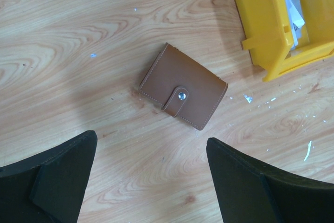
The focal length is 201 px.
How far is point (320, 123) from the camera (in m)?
0.319
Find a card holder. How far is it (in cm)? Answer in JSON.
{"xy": [183, 85], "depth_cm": 26.1}
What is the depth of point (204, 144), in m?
0.293
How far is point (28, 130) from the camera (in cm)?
25.6
